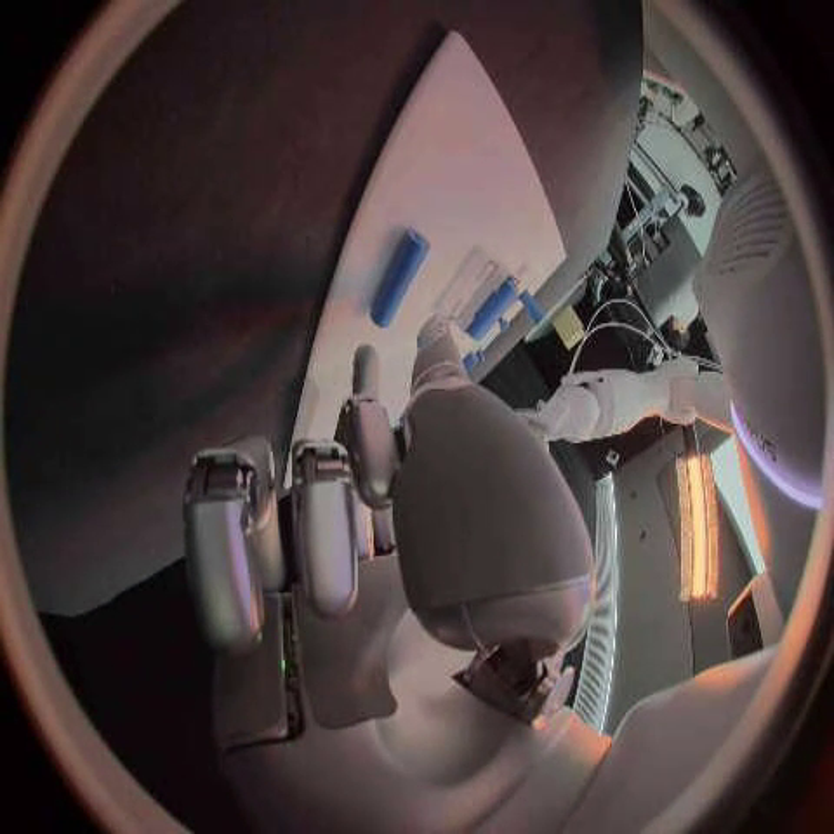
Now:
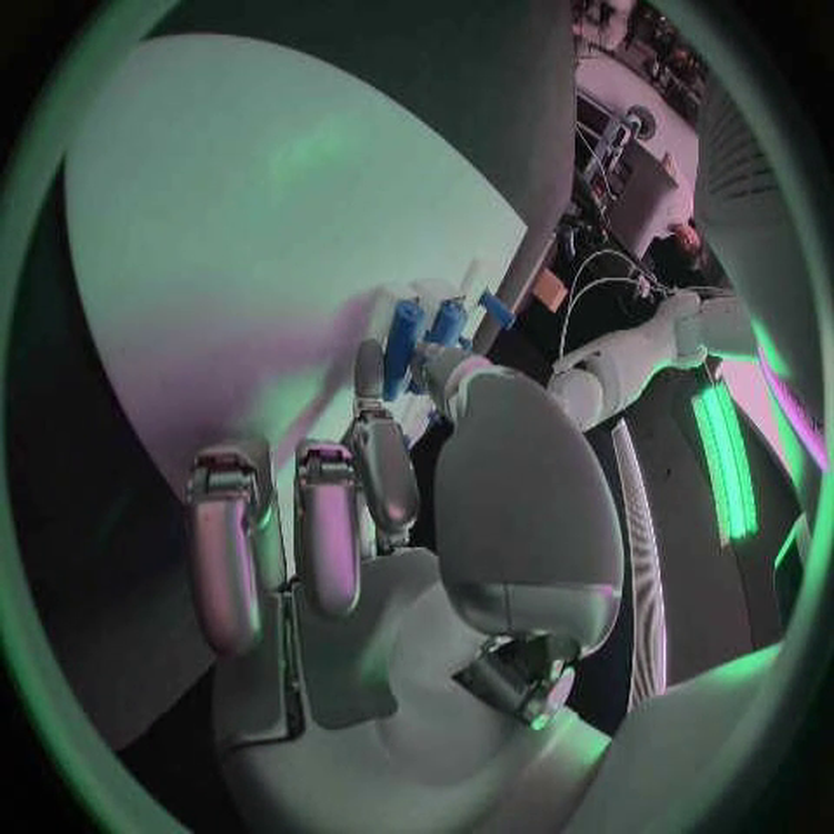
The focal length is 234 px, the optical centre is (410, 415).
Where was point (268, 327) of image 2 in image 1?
[430, 230]
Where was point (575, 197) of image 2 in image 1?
[611, 248]
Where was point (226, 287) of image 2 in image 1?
[430, 193]
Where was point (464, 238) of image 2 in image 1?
[527, 242]
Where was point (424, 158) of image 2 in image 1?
[526, 183]
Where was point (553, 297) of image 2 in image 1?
[570, 335]
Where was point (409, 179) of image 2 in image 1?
[515, 191]
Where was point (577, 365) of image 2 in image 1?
[582, 384]
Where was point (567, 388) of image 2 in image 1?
[570, 399]
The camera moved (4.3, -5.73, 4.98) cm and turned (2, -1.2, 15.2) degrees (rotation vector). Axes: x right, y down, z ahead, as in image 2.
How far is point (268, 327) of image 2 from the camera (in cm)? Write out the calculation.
In image 1: (430, 230)
Lens distortion: too large to triangulate
Depth by eye ≈ 7.3 cm
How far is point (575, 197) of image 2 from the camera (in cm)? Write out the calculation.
In image 1: (611, 248)
Lens distortion: too large to triangulate
Depth by eye ≈ 47.6 cm
